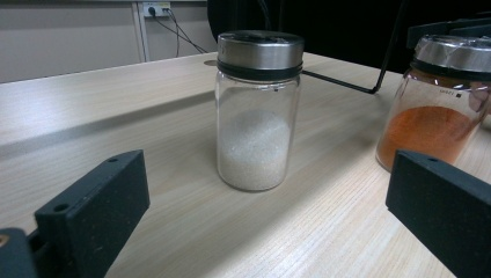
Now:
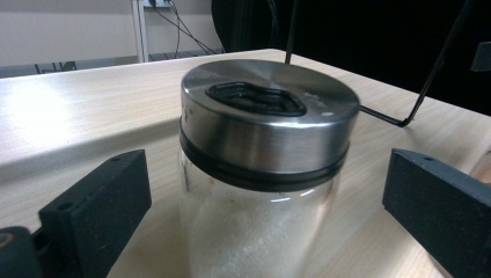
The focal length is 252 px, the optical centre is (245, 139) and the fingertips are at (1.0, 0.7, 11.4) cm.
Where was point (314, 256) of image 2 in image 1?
[290, 167]
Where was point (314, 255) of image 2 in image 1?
[289, 167]
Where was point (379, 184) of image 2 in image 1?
[348, 127]
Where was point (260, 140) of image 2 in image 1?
[257, 53]
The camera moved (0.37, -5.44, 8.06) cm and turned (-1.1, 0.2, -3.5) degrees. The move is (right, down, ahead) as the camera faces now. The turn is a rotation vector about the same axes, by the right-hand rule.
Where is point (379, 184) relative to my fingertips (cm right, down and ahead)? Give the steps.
In image 1: (348, 127)
Lens distortion: small
With the camera's turn undone = (348, 127) rotated by (1.1, -0.2, 3.5) degrees = (348, 128)
Disparity in y = 128 − 184 = -56 px
Pixels from centre = 128 − 139 = -11 px
Depth = (focal length × move down − pixels from centre × move ahead) / disparity = (252 × (-5.44) − (-11) × 8.06) / (-56) = (-1370.88 − (-88.66)) / (-56) = -1282.22 / (-56) = 22.9 cm
Right of the camera = (x − centre x) × depth / focal length = (379 − 245) × 22.9 / 252 = 12.2 cm
Down from the camera = (y − centre y) × depth / focal length = (184 − 139) × 22.9 / 252 = 4.1 cm
From the fingertips = (right, down, depth) − fingertips = (12.2, 4.1, 22.9) − (1.0, 0.7, 11.4) = (11.2, 3.4, 11.5) cm
Would the fingertips close on that exact spot? no
